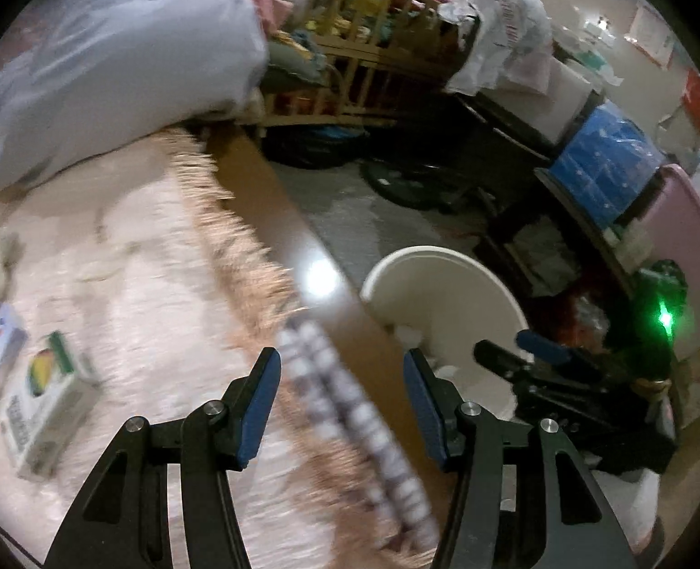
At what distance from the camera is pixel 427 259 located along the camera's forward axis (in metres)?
0.395

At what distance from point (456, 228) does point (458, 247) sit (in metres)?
0.110

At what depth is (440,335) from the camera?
516 millimetres

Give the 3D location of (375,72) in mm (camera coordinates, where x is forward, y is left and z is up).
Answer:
(794, -99, 764)

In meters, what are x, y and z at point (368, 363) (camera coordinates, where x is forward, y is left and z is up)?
(0.180, -0.013, -0.052)

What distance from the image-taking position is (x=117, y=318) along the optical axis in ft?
0.464

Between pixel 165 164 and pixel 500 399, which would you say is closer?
pixel 165 164

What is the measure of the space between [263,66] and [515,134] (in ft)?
2.858

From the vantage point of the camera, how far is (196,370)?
13.7 cm

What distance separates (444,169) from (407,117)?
0.303 meters

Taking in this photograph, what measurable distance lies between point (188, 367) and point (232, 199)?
0.159 meters

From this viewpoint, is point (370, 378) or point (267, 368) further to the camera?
point (370, 378)

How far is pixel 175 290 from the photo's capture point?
0.166 meters

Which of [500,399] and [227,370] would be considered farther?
[500,399]

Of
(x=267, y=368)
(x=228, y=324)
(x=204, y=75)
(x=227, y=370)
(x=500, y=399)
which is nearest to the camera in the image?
(x=267, y=368)

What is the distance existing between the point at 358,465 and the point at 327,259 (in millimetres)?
154

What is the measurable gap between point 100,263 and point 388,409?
0.244 m

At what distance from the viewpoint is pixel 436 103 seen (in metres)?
0.879

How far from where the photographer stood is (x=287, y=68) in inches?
12.31

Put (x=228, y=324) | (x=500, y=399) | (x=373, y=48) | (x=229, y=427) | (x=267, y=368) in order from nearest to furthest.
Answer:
1. (x=229, y=427)
2. (x=267, y=368)
3. (x=228, y=324)
4. (x=500, y=399)
5. (x=373, y=48)

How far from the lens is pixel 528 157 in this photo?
2.500 ft

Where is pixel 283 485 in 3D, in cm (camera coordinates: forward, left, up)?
(11.6, 3.4, -10.5)

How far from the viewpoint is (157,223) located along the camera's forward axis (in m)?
0.182
